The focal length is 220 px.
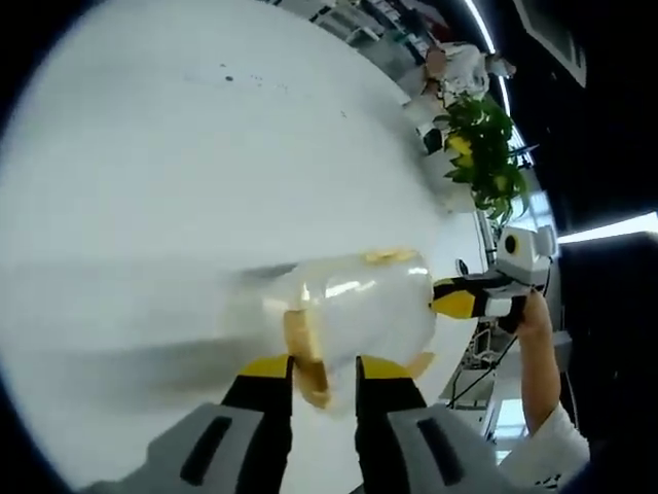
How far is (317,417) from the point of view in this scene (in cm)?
17.2

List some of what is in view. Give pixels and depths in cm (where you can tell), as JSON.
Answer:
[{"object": "person", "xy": [452, 64]}, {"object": "clear plastic food container", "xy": [360, 304]}, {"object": "round white table", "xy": [206, 154], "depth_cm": 15.3}, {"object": "green potted plant", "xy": [483, 144], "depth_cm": 37.0}, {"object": "yellow latch", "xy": [308, 376], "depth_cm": 10.7}]

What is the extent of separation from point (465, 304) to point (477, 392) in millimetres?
3131

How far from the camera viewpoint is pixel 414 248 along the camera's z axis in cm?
37.8

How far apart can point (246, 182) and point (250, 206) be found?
0.023m

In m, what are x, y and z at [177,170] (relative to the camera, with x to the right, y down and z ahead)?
(-0.118, -0.068, 0.134)

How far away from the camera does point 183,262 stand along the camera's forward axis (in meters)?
0.129

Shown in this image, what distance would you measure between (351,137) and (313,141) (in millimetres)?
100

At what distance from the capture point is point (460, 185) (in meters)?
0.486

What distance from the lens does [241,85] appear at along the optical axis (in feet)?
0.615

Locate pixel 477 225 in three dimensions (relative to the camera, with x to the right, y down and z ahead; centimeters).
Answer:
(115.4, -22.4, 134.2)

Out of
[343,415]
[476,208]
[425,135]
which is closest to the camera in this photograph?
[343,415]

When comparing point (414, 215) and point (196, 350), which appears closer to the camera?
point (196, 350)

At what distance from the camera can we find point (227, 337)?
0.140m

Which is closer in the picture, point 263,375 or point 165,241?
point 263,375

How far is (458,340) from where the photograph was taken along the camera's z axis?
51.3 centimetres

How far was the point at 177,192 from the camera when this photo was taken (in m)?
0.133

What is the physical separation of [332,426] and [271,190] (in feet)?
0.824
